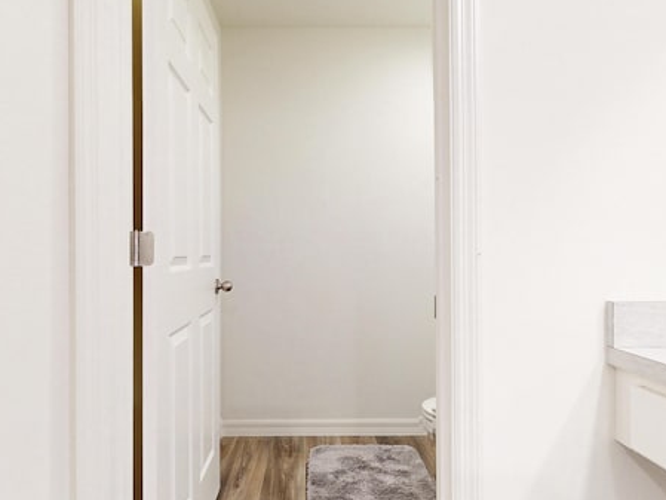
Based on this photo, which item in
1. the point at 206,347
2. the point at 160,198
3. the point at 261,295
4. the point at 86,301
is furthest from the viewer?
the point at 261,295

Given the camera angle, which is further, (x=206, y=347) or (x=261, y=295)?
(x=261, y=295)

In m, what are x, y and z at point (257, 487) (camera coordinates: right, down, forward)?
(-0.34, 1.05, 2.32)

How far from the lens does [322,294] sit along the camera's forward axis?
295 cm

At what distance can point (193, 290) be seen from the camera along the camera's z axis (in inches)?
66.2

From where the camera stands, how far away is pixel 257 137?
2.94 metres

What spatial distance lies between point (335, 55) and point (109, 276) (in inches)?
91.2

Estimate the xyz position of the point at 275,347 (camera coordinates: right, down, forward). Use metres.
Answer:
(-0.33, 0.55, 2.94)

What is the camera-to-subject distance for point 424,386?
2965 mm

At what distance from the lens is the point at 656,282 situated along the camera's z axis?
1124mm

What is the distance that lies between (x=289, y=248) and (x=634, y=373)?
208 cm

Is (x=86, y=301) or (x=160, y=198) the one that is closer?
(x=86, y=301)

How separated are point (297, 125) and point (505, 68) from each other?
1.96 m

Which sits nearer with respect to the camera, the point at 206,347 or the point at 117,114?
the point at 117,114

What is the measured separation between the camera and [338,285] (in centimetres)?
295

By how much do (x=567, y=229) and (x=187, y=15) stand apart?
50.3 inches

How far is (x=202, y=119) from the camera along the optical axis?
1.85 meters

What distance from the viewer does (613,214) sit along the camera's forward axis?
1.12 meters

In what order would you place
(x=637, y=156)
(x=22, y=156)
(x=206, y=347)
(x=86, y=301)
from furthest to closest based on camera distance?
(x=206, y=347)
(x=637, y=156)
(x=86, y=301)
(x=22, y=156)

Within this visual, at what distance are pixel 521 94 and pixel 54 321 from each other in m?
1.00

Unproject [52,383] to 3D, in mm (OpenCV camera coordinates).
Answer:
(-476, 226, 881)

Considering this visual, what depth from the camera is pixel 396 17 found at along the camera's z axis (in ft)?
9.30

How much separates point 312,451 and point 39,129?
88.8 inches
